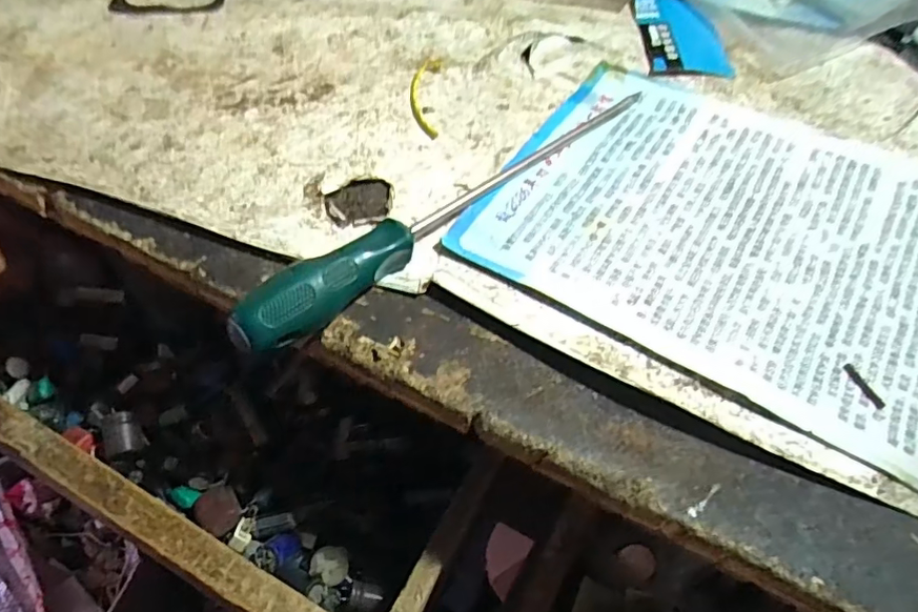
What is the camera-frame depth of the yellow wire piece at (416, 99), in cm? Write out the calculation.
Opposite edges: (430, 59), (429, 138)
True size across the line of sight ~ 5.0 cm
Apparent size = sqrt((430 - 429)**2 + (138 - 59)**2) = 79 px
Focal length ~ 590 px
Depth = focal length * true size / apparent size = 590 * 5.0 / 79 = 37.3 cm
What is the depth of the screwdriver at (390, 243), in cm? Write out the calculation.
Opposite edges: (236, 304), (636, 103)
True size across the line of sight ~ 22.6 cm
Apparent size = sqrt((636 - 236)**2 + (304 - 103)**2) = 448 px
Depth = focal length * true size / apparent size = 590 * 22.6 / 448 = 29.8 cm
